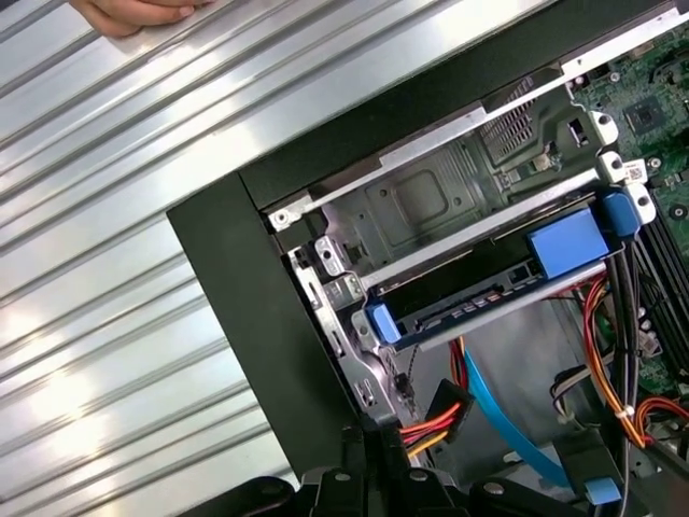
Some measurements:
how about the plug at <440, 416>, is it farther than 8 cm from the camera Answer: yes
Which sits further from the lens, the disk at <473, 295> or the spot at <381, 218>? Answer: It's the spot at <381, 218>.
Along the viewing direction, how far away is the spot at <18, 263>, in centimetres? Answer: 37.4 cm or so.
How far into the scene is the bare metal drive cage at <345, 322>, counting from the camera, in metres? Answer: Maybe 0.188 m.
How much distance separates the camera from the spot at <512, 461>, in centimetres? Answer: Roughly 28.5 cm.
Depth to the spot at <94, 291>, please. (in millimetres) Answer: About 369 mm from the camera.
